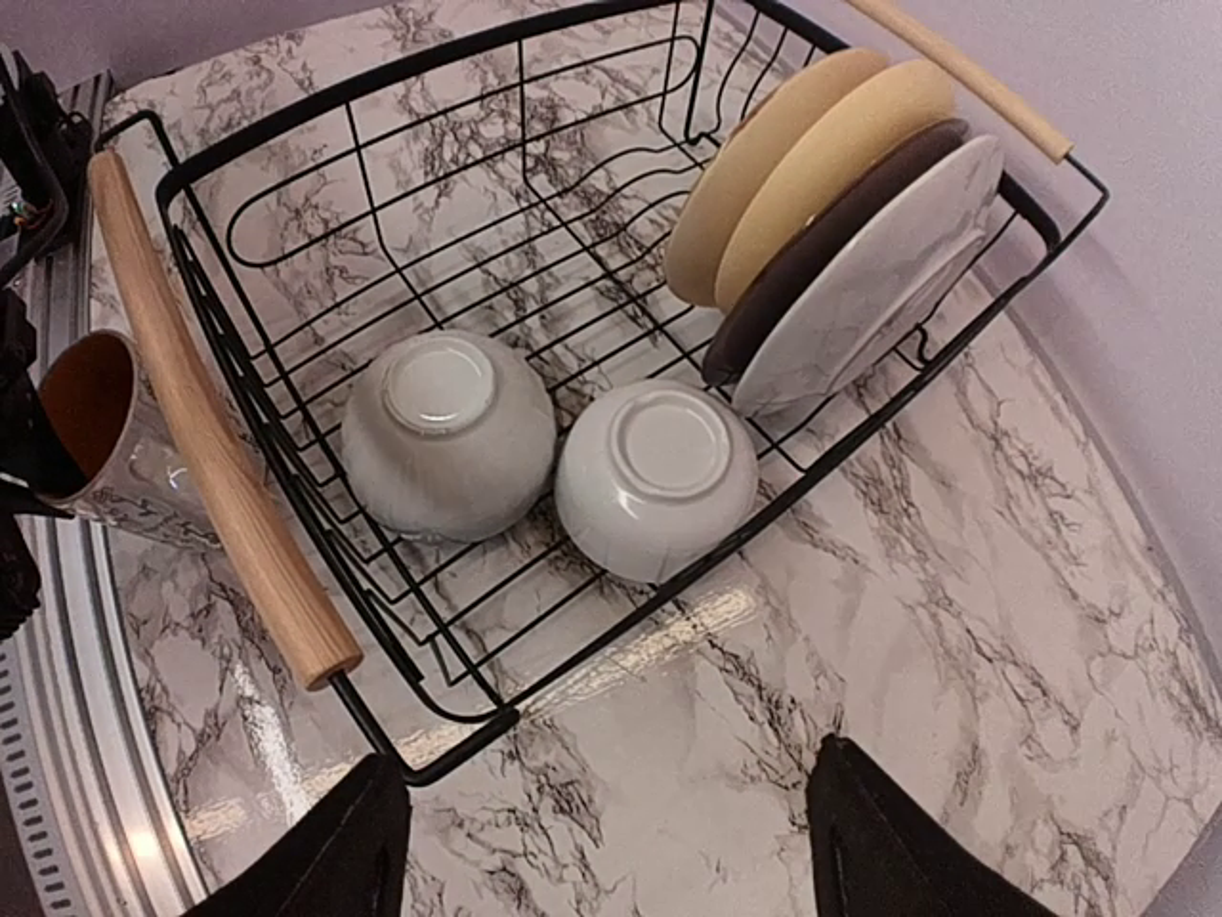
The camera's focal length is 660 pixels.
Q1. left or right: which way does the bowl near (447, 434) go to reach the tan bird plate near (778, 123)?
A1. right

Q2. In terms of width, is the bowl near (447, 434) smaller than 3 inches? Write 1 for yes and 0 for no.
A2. 0

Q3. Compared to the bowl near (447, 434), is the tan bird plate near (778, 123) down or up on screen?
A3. up

